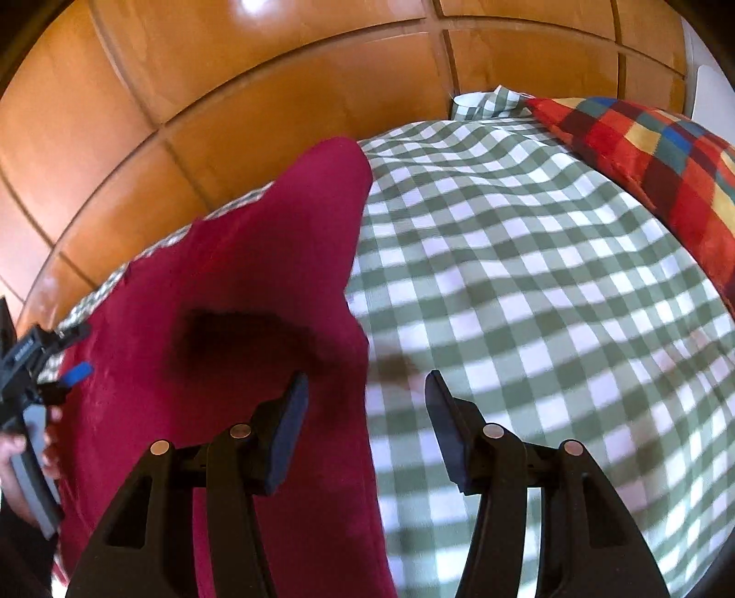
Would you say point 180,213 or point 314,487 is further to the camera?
point 180,213

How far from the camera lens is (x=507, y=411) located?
0.110 meters

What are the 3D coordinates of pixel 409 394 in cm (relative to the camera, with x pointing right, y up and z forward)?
(2.0, -4.1, 13.0)

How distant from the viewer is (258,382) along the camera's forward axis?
0.507 feet

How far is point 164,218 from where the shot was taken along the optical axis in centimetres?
36.2

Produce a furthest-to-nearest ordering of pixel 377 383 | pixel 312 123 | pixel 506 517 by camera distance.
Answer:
pixel 312 123
pixel 377 383
pixel 506 517

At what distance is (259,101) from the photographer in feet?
0.878

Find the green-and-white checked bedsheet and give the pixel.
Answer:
(528, 275)

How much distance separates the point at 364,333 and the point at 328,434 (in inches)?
2.25

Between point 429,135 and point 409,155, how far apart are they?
0.048m

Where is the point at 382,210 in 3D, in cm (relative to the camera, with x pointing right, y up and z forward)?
(1.1, 7.4, 20.6)

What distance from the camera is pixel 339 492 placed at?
106 millimetres

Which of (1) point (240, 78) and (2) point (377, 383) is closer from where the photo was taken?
(2) point (377, 383)

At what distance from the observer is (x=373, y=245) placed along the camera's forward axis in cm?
18.8

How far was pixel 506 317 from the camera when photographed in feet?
0.437

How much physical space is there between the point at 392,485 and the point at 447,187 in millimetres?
198

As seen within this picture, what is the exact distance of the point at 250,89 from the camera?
251 millimetres

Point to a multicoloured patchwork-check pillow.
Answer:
[665, 152]

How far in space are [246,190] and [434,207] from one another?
0.998 feet
